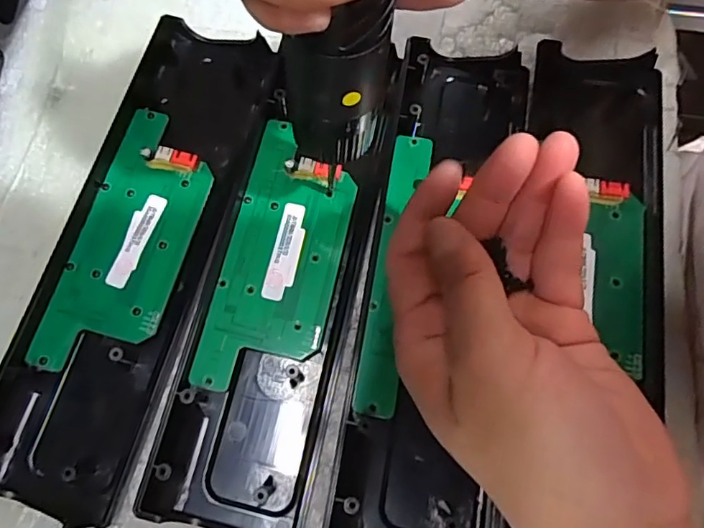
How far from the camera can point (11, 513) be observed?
0.755 ft

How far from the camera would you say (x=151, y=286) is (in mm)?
253

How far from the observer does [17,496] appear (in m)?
0.229

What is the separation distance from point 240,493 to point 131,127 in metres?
0.191

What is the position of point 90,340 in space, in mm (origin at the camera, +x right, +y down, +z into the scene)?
(-123, 36, 248)

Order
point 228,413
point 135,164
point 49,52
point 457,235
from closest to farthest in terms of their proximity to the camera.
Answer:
point 457,235, point 228,413, point 135,164, point 49,52

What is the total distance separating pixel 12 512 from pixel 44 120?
7.82 inches

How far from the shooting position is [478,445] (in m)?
0.155

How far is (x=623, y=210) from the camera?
10.47 inches

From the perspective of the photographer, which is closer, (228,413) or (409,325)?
(409,325)

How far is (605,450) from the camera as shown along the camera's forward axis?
0.147 metres

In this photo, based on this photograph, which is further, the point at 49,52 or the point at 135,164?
the point at 49,52

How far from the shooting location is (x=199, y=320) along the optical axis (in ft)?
0.821

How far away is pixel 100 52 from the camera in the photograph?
301mm

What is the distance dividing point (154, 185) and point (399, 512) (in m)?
0.193

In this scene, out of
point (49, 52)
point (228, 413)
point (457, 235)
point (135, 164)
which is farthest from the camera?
point (49, 52)

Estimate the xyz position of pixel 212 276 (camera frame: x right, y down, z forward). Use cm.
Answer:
(-6.8, 0.6, 25.6)

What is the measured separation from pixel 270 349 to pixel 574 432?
0.460ft

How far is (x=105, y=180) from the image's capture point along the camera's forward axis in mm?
269

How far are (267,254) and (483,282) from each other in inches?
4.72

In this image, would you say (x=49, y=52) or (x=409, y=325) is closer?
(x=409, y=325)

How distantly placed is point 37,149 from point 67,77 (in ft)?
0.154

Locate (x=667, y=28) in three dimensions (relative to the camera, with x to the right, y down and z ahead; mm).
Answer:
(179, -134, 309)
